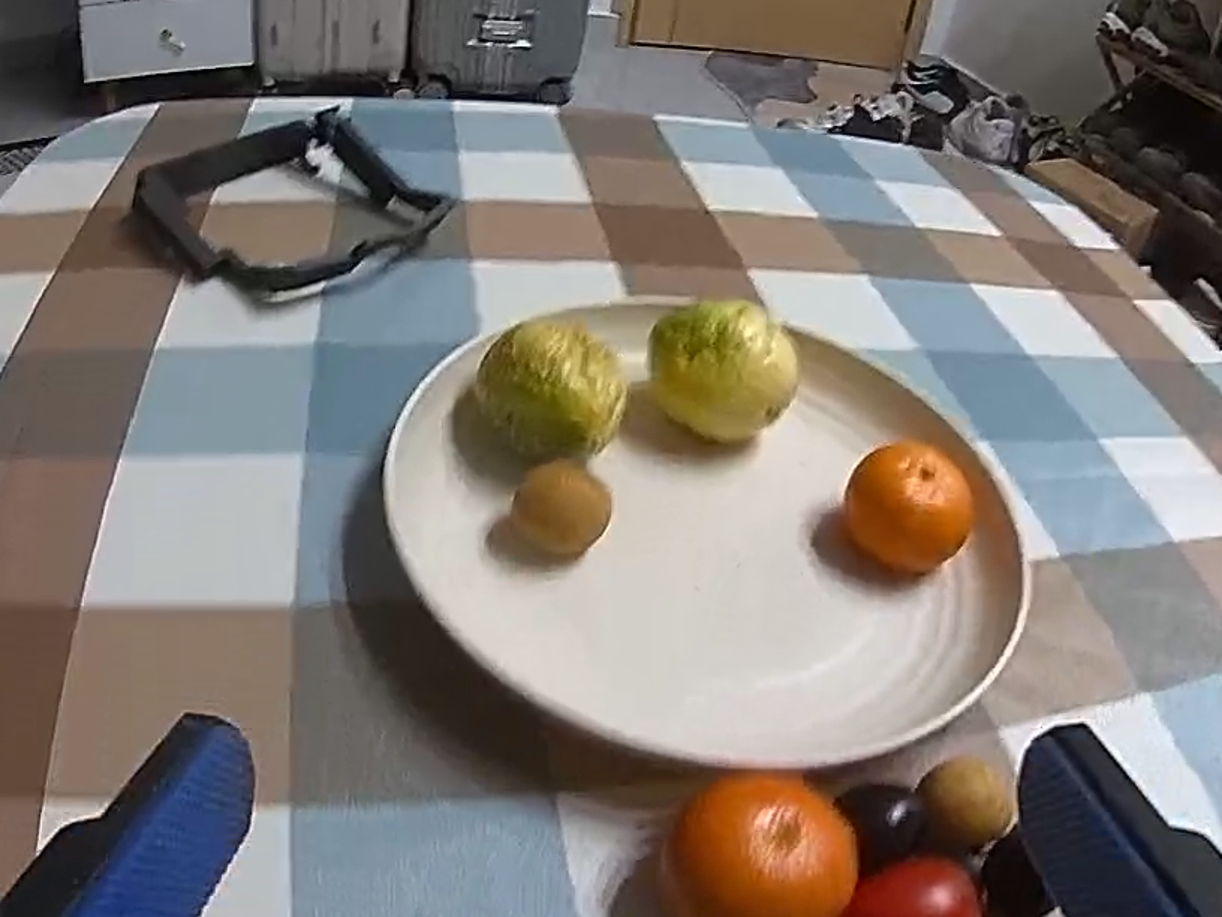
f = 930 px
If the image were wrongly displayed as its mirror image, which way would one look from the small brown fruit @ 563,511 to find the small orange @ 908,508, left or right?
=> left
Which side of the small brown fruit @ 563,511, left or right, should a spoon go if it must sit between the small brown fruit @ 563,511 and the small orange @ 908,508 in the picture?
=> right
